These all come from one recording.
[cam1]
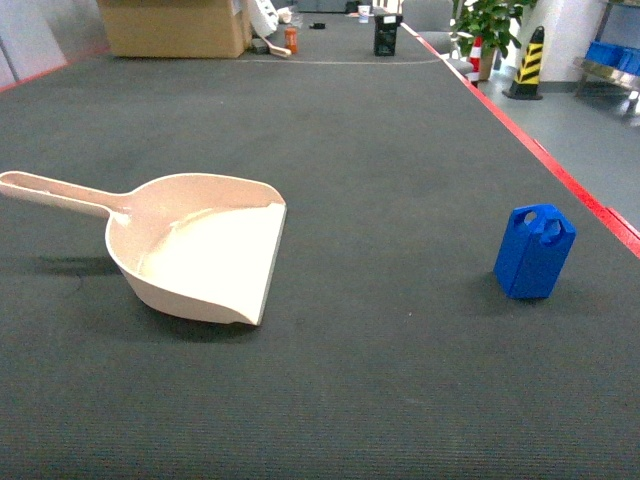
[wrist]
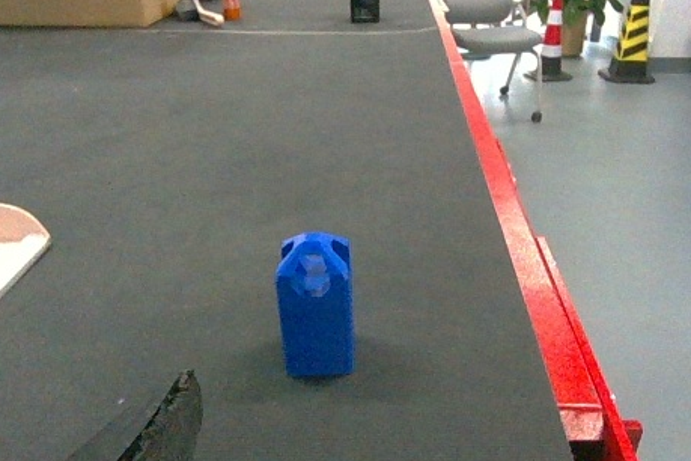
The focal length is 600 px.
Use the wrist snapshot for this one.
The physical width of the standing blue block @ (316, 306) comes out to 1.8 inches.
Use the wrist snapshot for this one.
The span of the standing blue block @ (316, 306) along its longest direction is 3.9 inches.
